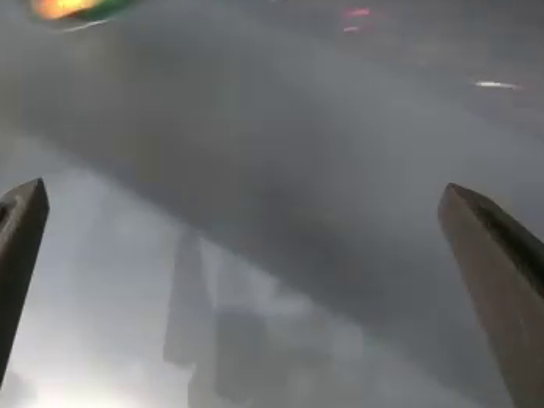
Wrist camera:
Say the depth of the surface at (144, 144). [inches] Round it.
12 inches
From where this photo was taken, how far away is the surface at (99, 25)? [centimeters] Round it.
34 centimeters
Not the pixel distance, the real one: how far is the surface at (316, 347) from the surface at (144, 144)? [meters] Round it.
0.15 meters
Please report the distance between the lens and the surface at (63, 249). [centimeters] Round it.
27 centimeters
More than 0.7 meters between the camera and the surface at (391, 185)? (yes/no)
no
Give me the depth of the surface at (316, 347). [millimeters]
267 millimeters
